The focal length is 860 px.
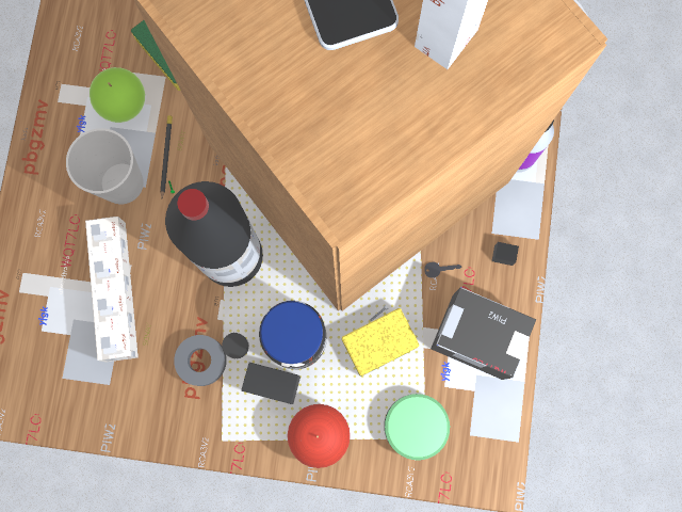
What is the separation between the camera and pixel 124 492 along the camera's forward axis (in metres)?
2.061

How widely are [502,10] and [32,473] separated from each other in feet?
5.708

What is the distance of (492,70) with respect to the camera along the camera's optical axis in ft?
2.470

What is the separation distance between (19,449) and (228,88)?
161.0 centimetres

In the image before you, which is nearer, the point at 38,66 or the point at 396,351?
the point at 396,351

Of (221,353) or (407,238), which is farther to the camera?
(221,353)

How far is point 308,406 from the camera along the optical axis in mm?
1118

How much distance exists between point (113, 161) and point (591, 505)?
4.702 ft

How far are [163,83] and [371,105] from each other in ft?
1.925

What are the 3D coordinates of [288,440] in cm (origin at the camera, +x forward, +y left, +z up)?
(111.2, 6.8, -23.6)

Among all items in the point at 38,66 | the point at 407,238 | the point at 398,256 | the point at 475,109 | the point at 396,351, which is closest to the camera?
the point at 475,109

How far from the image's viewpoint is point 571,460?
81.37 inches

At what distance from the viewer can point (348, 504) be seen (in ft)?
6.735

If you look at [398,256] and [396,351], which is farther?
[396,351]

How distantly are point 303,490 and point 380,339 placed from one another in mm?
1025

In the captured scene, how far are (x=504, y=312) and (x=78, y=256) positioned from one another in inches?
23.15

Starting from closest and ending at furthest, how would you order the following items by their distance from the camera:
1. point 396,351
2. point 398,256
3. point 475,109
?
point 475,109 → point 398,256 → point 396,351

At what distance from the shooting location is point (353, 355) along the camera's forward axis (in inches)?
45.02

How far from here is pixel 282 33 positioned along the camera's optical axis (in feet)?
2.494

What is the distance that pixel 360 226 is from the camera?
72.9cm

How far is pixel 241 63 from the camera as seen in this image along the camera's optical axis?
756 millimetres

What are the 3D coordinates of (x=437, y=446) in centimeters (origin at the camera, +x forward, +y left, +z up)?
(112.1, -12.5, -24.7)

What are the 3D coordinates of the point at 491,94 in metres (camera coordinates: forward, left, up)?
(0.749, -0.131, 0.140)
